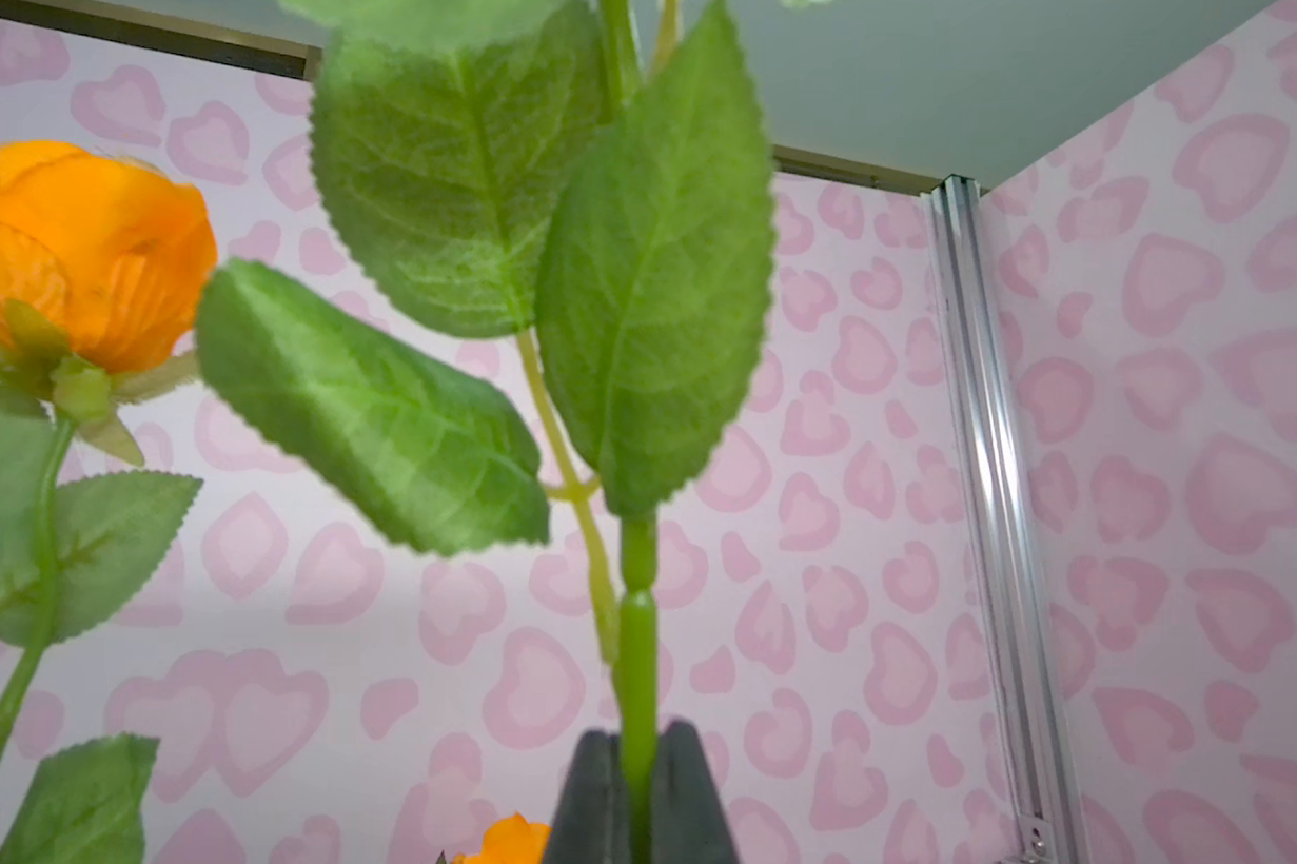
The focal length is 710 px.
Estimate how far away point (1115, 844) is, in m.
0.532
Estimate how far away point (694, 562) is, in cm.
55.9
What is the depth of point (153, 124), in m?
0.522
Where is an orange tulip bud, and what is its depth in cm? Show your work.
Position in the image: (85, 239)
Edge pixels: (42, 348), (94, 155)
Size in the image = sqrt((94 - 42)**2 + (348 - 155)**2) = 200 px
True size ~ 5.0 cm
Distance = focal length * true size / size in the image = 710 * 5.0 / 200 = 17.8 cm
